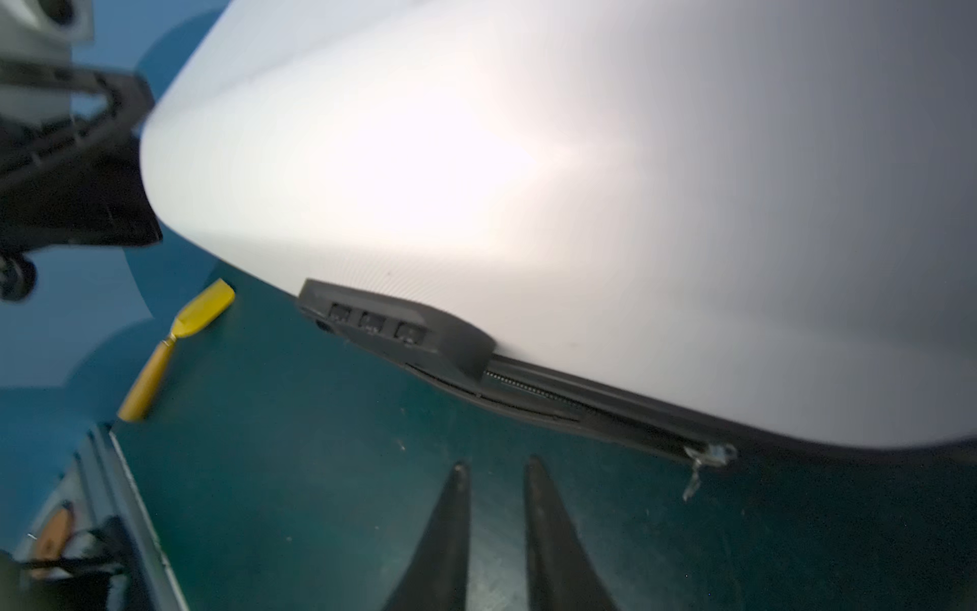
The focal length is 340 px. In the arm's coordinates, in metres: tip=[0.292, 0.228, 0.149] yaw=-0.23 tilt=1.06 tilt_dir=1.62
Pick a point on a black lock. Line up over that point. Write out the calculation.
Black lock: pixel (396, 327)
Where the gripper would land: (592, 488)
Error right in the image ≈ -0.014 m
Error up in the image ≈ 0.035 m
Image right, in the arm's axes = (cos(yaw), sin(yaw)) = (cos(-0.23), sin(-0.23)) = (0.974, -0.228)
Image up, in the arm's axes = (-sin(yaw), cos(yaw)) = (0.228, 0.974)
Move = error right × image right + error up × image up = -0.014 × (0.974, -0.228) + 0.035 × (0.228, 0.974) = (-0.006, 0.037) m
New position = tip + move = (0.292, 0.228) + (-0.006, 0.037) = (0.286, 0.265) m
Distance to move = √((-0.006)² + 0.037²) = 0.037 m
Lined up before the move (within 0.02 m)? 0.037 ≥ 0.02, so no
